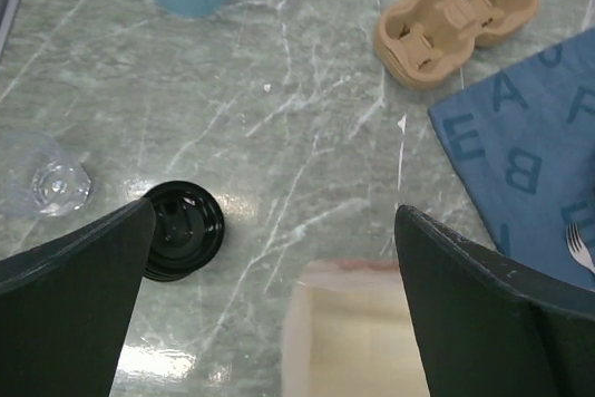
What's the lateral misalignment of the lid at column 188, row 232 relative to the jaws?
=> 10 cm left.
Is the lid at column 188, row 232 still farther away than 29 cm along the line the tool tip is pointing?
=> No.
